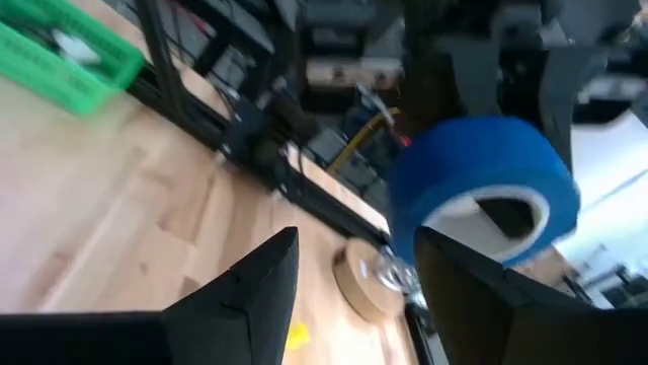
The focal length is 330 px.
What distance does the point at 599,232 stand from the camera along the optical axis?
3.316 m

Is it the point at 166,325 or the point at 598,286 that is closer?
the point at 166,325

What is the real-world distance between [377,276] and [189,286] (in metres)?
0.312

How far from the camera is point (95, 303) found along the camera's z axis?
249mm

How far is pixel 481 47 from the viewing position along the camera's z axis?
132 mm

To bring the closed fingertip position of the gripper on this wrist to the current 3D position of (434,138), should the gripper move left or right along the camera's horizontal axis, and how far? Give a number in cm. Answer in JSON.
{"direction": "right", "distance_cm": 2.5}

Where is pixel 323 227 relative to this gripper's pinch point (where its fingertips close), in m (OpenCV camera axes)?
(-0.025, 0.061, 0.481)

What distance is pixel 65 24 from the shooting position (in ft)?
1.214

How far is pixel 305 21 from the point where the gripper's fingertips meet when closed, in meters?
0.096

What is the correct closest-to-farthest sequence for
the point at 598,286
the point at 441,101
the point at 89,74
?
the point at 441,101 < the point at 89,74 < the point at 598,286

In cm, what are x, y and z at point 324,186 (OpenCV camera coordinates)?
(-1.4, 0.6, 67.2)

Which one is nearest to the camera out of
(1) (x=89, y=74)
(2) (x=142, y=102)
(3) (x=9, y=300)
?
(3) (x=9, y=300)

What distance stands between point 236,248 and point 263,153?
6.54 inches

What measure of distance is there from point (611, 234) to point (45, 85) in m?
4.337

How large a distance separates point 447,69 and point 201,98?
0.485 meters

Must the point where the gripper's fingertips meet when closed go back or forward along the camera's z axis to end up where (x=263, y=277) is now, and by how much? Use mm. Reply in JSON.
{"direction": "back", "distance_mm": 39}

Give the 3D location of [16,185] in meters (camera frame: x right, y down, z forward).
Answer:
(-0.253, 0.002, 0.261)

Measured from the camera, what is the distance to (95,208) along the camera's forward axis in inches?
11.73

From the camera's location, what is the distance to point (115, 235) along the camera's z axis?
11.61 inches

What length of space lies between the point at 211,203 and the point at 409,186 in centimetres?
35.4

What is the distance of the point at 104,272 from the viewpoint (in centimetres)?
26.9

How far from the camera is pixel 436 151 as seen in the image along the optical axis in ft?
0.358

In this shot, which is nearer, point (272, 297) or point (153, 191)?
point (272, 297)

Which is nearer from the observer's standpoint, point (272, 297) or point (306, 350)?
point (272, 297)

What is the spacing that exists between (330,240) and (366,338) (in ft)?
0.553

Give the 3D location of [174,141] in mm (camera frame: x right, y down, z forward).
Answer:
(-210, -56, 438)

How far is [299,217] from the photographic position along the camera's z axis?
54.9 cm
